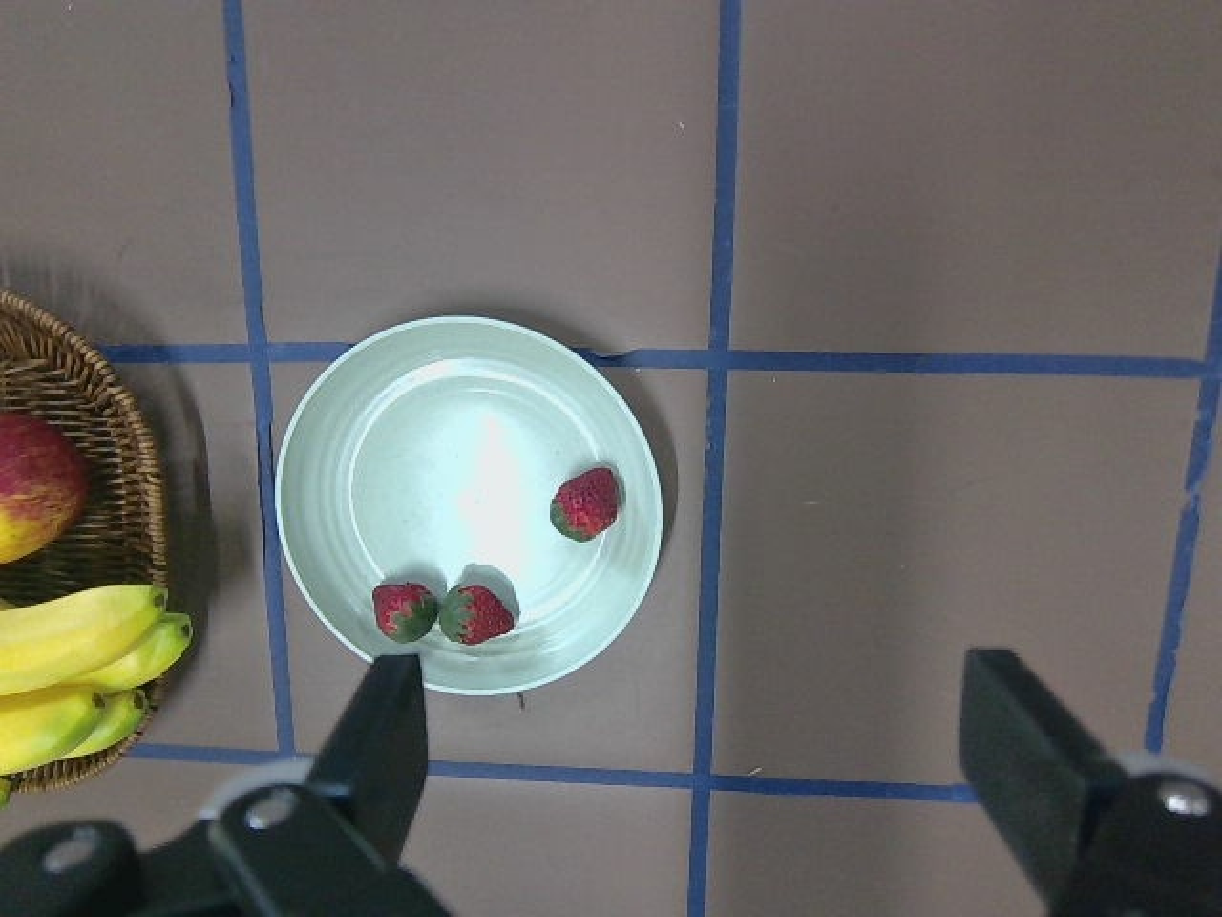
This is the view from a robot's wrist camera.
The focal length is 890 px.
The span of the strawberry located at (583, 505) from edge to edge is 35 mm.
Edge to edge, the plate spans 195 mm.
